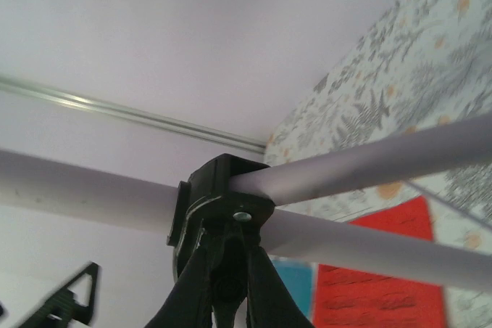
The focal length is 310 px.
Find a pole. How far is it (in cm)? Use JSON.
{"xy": [486, 138], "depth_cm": 7.7}
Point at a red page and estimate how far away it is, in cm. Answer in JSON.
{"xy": [362, 299], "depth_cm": 35.6}
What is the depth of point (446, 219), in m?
0.283
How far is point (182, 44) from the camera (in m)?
0.588
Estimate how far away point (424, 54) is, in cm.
36.2
